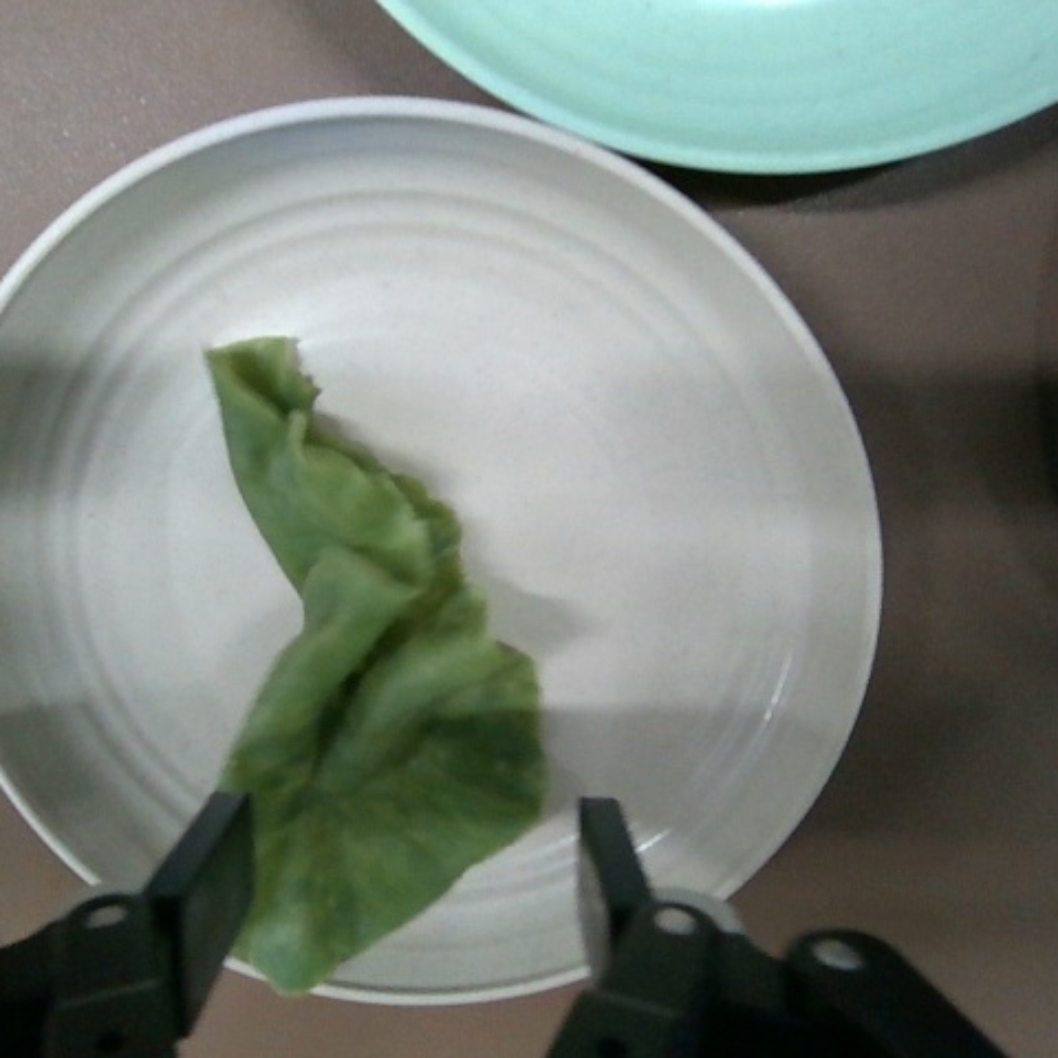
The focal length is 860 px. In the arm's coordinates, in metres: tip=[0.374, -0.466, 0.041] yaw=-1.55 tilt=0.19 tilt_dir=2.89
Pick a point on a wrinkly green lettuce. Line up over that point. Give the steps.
Wrinkly green lettuce: pixel (384, 754)
Where the gripper would land: (426, 791)
Offset right in the image: about -0.008 m
Offset up in the image: about 0.011 m
Image right, in the arm's axes = (cos(yaw), sin(yaw)) = (cos(-1.55), sin(-1.55)) = (0.021, -1.000)
Image up, in the arm's axes = (-sin(yaw), cos(yaw)) = (1.000, 0.021)
Move = offset right * image right + offset up * image up = -0.008 * (0.021, -1.000) + 0.011 * (1.000, 0.021) = (0.011, 0.008) m
New position = tip + move = (0.374, -0.466) + (0.011, 0.008) = (0.385, -0.458) m
Distance to move = sqrt(0.011^2 + 0.008^2) = 0.014 m
Lined up before the move (within 0.02 m)? 0.014 < 0.02, so yes
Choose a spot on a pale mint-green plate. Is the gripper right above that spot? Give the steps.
Pale mint-green plate: pixel (737, 87)
Where the gripper would land: (426, 791)
Offset right in the image: about 0.059 m
Offset up in the image: about 0.141 m
Image right, in the arm's axes = (cos(yaw), sin(yaw)) = (cos(-1.55), sin(-1.55)) = (0.021, -1.000)
Image up, in the arm's axes = (-sin(yaw), cos(yaw)) = (1.000, 0.021)
Move = offset right * image right + offset up * image up = 0.059 * (0.021, -1.000) + 0.141 * (1.000, 0.021) = (0.142, -0.056) m
New position = tip + move = (0.374, -0.466) + (0.142, -0.056) = (0.516, -0.522) m
Distance to move = sqrt(0.142^2 + (-0.056)^2) = 0.153 m
Lined up (within 0.02 m)? 0.153 >= 0.02, so no
